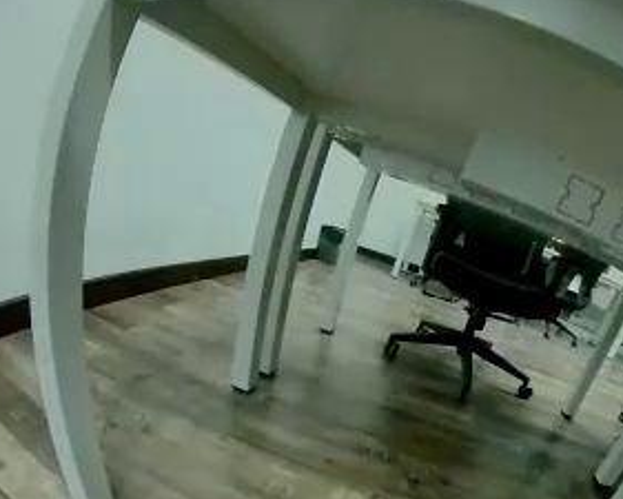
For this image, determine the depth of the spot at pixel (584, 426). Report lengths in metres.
0.931 m

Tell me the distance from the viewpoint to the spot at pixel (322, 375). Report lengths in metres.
1.059 m

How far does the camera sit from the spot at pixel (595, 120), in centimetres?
31.9 cm

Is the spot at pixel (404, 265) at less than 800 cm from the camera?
Yes

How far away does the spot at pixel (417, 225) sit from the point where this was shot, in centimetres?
339.7 cm

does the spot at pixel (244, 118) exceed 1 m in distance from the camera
Yes

